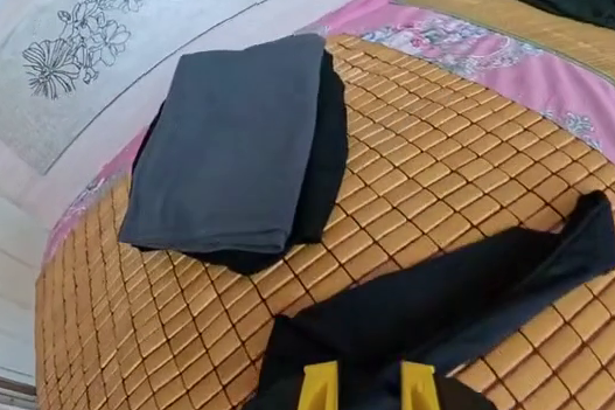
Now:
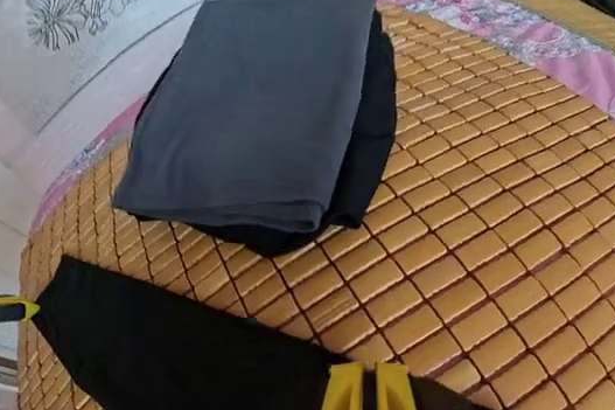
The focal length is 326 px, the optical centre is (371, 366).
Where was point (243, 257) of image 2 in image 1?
[227, 276]
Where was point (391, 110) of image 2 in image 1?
[343, 140]
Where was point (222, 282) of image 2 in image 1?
[211, 298]
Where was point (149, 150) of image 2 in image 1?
[145, 191]
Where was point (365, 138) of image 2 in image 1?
[320, 168]
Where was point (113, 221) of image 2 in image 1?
[119, 252]
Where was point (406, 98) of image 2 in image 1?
[358, 127]
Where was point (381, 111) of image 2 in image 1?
[333, 143]
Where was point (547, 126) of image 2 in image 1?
[481, 136]
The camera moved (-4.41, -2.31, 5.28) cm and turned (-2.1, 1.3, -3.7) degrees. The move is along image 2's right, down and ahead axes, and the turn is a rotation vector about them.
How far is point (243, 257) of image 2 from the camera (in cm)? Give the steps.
In image 1: (227, 276)
Lens distortion: too large to triangulate
Estimated depth ≈ 28.0 cm
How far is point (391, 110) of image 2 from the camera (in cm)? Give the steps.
In image 1: (343, 140)
Lens distortion: too large to triangulate
Estimated depth ≈ 27.1 cm
